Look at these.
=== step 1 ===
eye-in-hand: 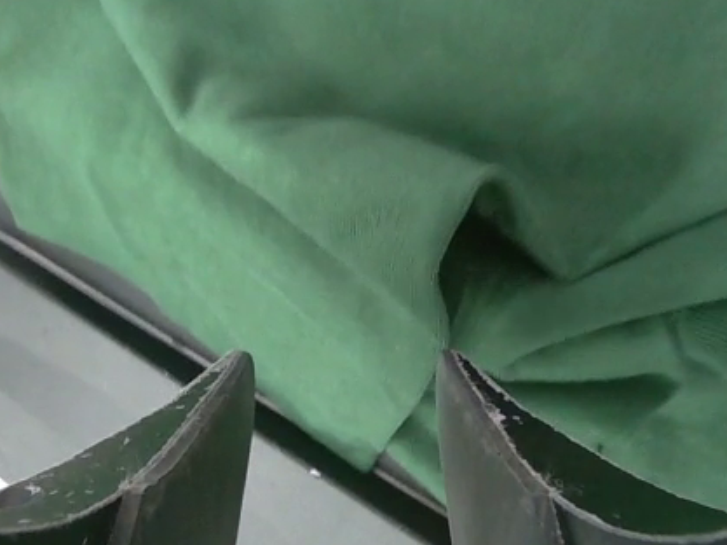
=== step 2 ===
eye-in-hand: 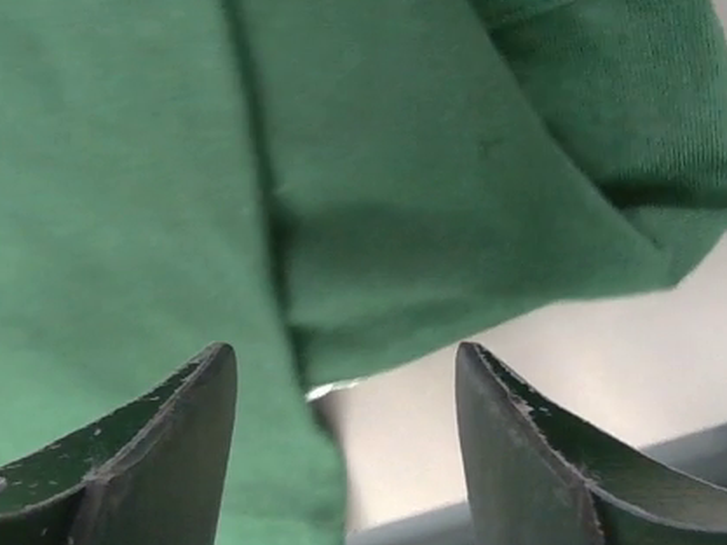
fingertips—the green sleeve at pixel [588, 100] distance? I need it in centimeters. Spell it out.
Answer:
Seven centimetres.
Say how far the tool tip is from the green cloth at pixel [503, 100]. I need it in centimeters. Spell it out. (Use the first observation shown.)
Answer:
Eight centimetres.
